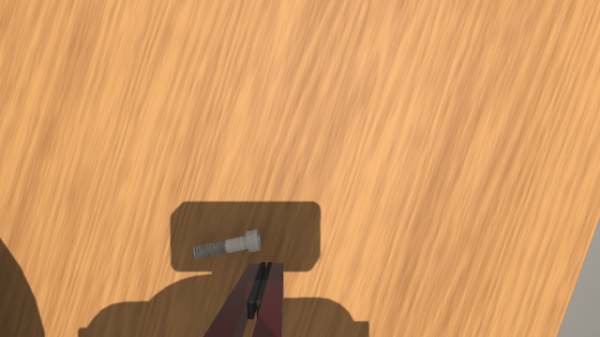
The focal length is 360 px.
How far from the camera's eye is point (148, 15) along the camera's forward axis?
0.155m

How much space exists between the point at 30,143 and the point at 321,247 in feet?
0.446

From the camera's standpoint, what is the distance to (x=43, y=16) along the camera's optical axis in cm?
15.5

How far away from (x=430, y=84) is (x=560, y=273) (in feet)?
0.339

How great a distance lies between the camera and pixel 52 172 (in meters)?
0.158

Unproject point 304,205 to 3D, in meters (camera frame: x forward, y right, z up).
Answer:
(0.159, 0.002, -0.016)

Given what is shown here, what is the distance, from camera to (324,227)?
6.29 inches

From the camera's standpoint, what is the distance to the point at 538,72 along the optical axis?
158mm

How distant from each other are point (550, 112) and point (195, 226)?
0.165 metres

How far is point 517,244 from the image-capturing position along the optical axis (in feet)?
0.527

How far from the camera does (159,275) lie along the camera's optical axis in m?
0.160

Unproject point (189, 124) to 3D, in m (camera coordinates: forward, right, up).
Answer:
(0.157, -0.048, 0.020)

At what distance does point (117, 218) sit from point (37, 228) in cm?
3.6

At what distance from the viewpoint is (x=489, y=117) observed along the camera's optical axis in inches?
6.23

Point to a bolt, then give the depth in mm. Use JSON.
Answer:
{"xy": [230, 245], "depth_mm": 152}
